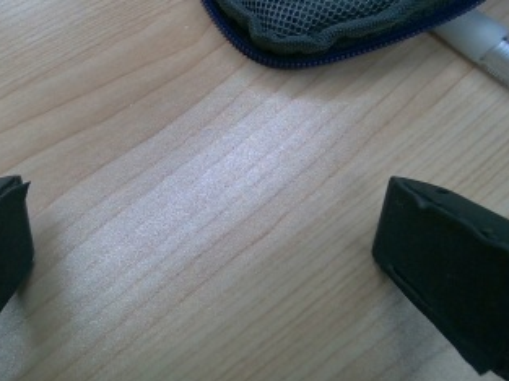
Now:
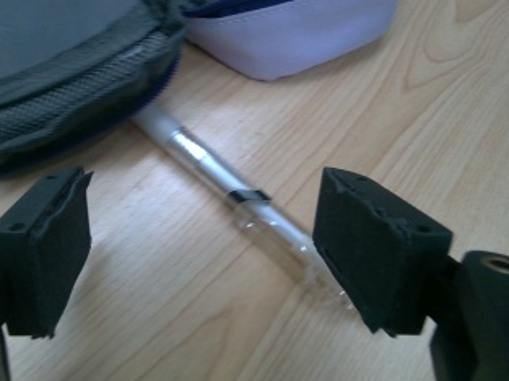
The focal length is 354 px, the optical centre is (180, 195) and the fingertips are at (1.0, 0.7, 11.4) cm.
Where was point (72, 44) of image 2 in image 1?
out of view
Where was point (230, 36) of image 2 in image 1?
out of view
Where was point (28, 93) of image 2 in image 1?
out of view
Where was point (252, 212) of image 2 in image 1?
out of view
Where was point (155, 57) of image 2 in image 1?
out of view
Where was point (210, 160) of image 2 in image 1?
out of view
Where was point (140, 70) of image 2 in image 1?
out of view
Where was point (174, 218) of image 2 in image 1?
[494, 133]
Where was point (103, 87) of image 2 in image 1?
out of view
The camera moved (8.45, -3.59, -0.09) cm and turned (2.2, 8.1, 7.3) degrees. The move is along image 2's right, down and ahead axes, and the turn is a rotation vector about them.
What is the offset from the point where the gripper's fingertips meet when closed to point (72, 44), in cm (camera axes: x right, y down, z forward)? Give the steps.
Match in image 1: out of view, so can't triangulate
Depth ~ 12.7 cm
Right of the camera = (x - centre x) * depth / focal length = (72 - 180) * 12.7 / 354 = -3.9 cm
Down from the camera = (y - centre y) * depth / focal length = (44 - 195) * 12.7 / 354 = -5.4 cm
Offset = (right, down, depth) - fingertips = (-3.9, -5.4, 12.7) - (1.0, 0.7, 11.4) = (-4.9, -6.1, 1.3) cm
Would closing now pinch that exact spot? no
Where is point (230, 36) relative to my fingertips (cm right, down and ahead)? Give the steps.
Match in image 1: out of view, so can't triangulate
Depth ~ 14.5 cm
Right of the camera = (x - centre x) * depth / focal length = (230 - 180) * 14.5 / 354 = 2.0 cm
Down from the camera = (y - centre y) * depth / focal length = (36 - 195) * 14.5 / 354 = -6.5 cm
Offset = (right, down, depth) - fingertips = (2.0, -6.5, 14.5) - (1.0, 0.7, 11.4) = (1.0, -7.2, 3.1) cm
Would closing now pinch that exact spot? no
